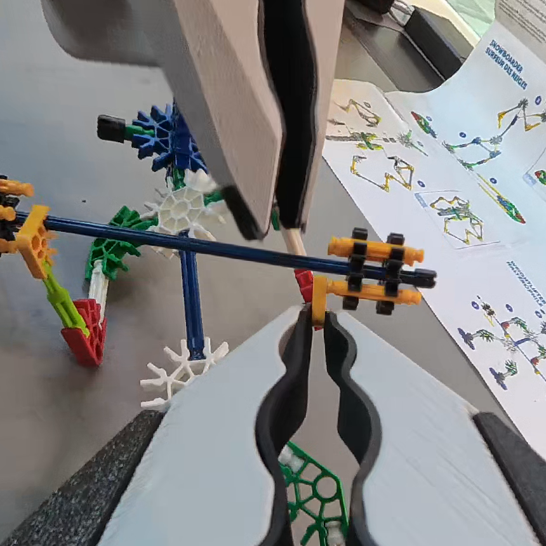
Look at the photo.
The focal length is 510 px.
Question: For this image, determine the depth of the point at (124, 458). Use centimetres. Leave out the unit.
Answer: 8.4

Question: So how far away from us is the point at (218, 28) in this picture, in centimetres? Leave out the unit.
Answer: 11.3

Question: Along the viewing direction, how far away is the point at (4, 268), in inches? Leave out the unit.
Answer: 8.1

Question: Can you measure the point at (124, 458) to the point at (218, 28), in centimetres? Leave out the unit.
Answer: 8.4

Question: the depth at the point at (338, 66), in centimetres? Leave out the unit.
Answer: 48.5

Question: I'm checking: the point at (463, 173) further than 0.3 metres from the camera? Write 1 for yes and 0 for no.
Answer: 1

